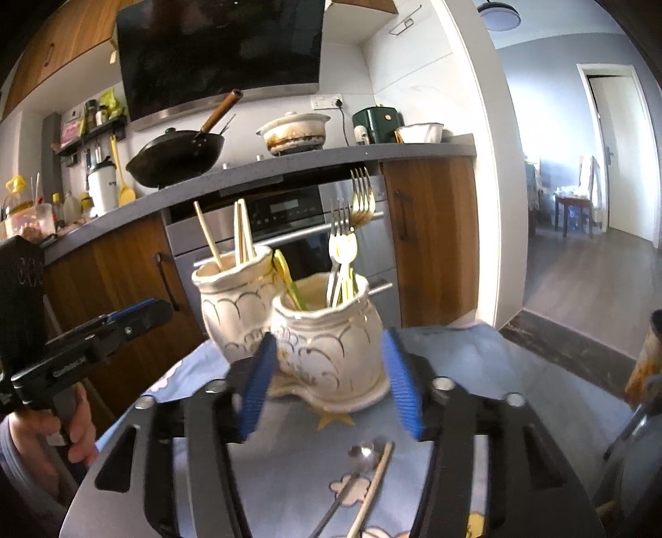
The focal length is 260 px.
Query: How do the grey kitchen counter seen at (289, 165) and the metal spoon seen at (364, 455) compare, which is closer to the camera?
Result: metal spoon
Query: Not the pixel distance, the real one: how far is the black wok seen at (178, 157) from the clay pot seen at (293, 132) (centimetres)? Leave out the unit.
Result: 38.2
Query: Is the black wok seen at (178, 157) further back in the scene than the clay pot seen at (293, 132)?
Result: no
Query: So how far is the single chopstick seen at (374, 485) from the metal spoon seen at (364, 455) (centimetres)? Leave out the unit.
Result: 3.1
Query: What is the depth value of the surface at (196, 366) (centimetres)? Leave out the unit.
Result: 30.8
Query: Are the camera and the single chopstick seen at (374, 485) separated by more than 7 cm?
Result: yes
Query: how far away is the surface at (337, 400) from the camera in this shot
I need it in centimetres. Leave out the unit.
Result: 21.1
